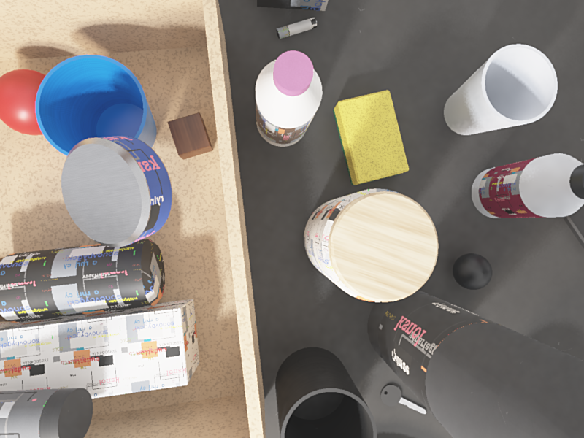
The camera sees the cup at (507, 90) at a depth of 0.41 m.
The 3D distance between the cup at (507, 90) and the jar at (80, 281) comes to 0.46 m.
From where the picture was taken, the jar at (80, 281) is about 0.35 m away.
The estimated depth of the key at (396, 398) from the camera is 0.44 m.
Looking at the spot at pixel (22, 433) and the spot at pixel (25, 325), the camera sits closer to the spot at pixel (22, 433).
